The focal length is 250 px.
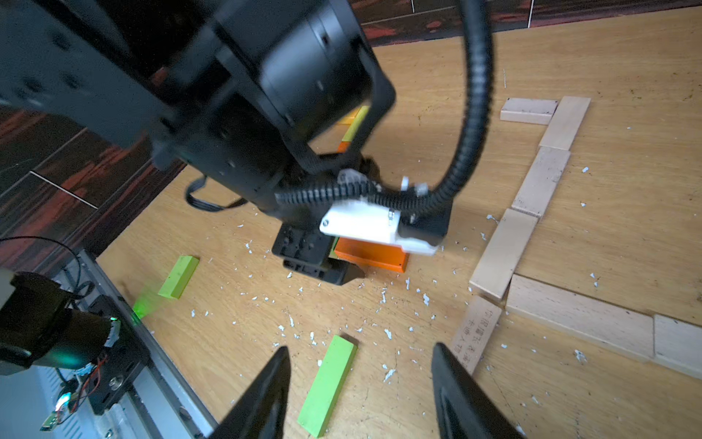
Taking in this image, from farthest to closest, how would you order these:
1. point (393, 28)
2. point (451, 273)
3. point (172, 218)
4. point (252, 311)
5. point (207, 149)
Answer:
1. point (393, 28)
2. point (172, 218)
3. point (252, 311)
4. point (451, 273)
5. point (207, 149)

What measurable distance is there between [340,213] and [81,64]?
0.13m

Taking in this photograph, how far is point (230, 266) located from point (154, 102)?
30.1 cm

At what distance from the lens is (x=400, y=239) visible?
163 millimetres

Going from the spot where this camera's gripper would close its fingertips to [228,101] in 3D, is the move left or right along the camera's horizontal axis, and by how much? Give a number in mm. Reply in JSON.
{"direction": "left", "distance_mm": 64}

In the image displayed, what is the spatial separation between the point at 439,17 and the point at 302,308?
59.2 cm

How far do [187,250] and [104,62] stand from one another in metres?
0.39

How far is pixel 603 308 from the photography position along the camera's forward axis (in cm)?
19.3

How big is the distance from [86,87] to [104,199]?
25.58 inches

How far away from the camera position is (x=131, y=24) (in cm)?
9.7

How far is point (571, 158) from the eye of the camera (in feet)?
0.93

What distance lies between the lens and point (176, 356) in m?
0.32

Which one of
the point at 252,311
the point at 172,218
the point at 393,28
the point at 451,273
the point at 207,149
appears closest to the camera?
the point at 207,149

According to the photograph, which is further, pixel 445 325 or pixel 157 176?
pixel 157 176

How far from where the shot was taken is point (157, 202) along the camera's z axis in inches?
21.40

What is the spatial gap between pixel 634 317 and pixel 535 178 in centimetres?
14.0

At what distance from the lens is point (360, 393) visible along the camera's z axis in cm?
22.7

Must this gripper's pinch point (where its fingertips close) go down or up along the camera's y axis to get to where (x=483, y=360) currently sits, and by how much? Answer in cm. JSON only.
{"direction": "down", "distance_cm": 6.4}

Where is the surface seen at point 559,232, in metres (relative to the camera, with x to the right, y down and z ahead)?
(0.203, 0.014, 0.245)

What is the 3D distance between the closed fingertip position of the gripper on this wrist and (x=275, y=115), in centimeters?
11.1

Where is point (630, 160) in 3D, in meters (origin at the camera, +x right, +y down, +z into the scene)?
(0.290, -0.056, 0.259)

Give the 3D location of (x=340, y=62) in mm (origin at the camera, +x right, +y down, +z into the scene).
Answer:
(-7, -70, 119)

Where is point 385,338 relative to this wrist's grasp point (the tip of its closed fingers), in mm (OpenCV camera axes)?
(29, 62, 149)

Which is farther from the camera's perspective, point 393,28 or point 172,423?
point 393,28

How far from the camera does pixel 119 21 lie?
0.10 meters

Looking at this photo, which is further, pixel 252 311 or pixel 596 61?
pixel 596 61

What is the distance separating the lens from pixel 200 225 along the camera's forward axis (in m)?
0.45
